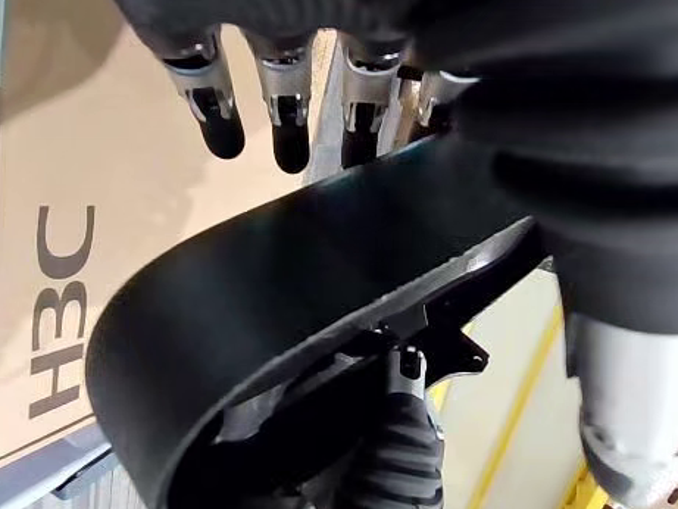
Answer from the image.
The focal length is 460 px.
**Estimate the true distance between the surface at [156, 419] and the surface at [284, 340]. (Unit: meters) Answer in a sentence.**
The segment joining the surface at [156, 419] and the surface at [284, 340] has a length of 0.038 m.

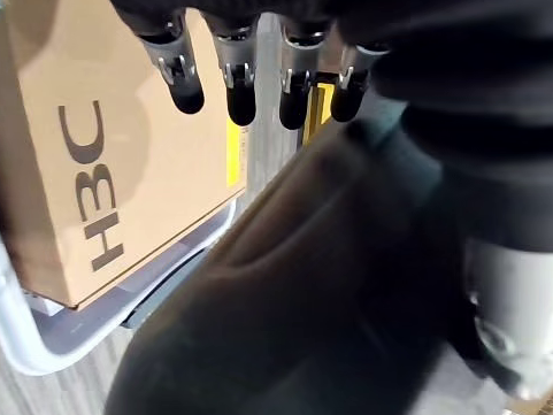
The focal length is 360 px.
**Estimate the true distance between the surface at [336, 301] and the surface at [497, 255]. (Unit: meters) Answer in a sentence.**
The segment joining the surface at [336, 301] and the surface at [497, 255] has a length of 0.039 m.

